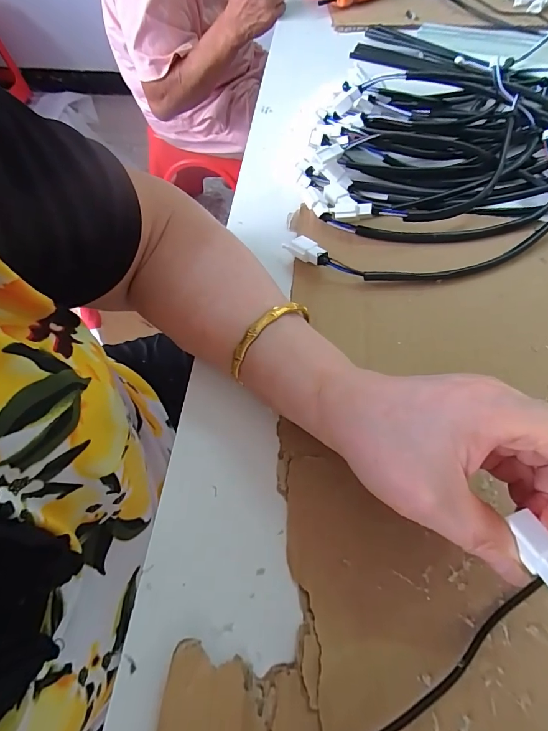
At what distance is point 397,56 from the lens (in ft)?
1.552

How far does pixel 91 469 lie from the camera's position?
20.7 centimetres

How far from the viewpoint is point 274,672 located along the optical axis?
0.669 ft

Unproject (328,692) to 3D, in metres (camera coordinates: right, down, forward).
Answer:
(0.024, 0.140, 0.196)

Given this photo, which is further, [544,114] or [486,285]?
[544,114]

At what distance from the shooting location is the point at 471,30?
0.506m

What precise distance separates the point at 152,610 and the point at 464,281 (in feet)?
0.955

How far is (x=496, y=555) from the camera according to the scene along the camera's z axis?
177mm

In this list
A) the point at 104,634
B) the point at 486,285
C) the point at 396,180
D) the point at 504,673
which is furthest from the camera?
the point at 396,180

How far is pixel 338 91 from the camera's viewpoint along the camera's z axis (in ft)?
1.312

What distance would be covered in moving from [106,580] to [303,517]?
130 mm

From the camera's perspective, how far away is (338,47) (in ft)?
1.662

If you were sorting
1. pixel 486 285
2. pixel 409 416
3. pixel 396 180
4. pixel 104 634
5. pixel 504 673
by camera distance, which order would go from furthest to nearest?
pixel 396 180, pixel 486 285, pixel 104 634, pixel 504 673, pixel 409 416

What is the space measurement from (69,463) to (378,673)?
170 mm

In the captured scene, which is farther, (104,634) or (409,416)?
(104,634)

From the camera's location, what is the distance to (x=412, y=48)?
0.487 m

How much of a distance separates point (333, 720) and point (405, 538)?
8.0cm

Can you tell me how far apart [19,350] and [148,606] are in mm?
142

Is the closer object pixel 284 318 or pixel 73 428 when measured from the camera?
pixel 73 428

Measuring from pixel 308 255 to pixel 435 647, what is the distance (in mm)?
239

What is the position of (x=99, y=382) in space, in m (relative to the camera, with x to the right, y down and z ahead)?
(-0.090, 0.006, 0.206)

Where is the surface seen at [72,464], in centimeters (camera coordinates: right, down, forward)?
(-9.4, 4.3, 19.4)

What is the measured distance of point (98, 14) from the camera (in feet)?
2.996
